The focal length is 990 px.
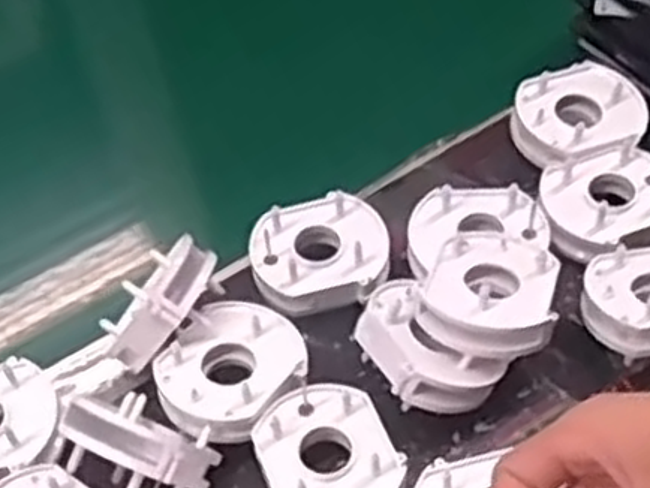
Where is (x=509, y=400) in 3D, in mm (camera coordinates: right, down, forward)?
(90, 77, 480)

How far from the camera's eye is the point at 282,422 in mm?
448

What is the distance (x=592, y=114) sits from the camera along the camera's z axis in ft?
1.867

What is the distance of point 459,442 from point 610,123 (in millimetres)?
210

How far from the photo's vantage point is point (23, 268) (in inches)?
41.14

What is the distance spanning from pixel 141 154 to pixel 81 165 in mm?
64

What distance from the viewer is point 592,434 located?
1.133 feet

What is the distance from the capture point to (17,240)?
103.2 centimetres

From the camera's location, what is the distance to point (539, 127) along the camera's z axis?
0.552m

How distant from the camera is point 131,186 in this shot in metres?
1.077

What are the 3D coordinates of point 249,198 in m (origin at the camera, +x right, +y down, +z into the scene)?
(-0.081, -0.046, 1.071)

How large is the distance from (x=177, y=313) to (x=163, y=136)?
0.611 metres

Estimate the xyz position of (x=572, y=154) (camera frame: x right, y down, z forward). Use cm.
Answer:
(13.0, -4.5, 53.3)

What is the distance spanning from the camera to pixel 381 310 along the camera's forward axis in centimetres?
46.5

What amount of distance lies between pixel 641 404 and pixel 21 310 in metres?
0.342

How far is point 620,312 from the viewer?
1.520 ft
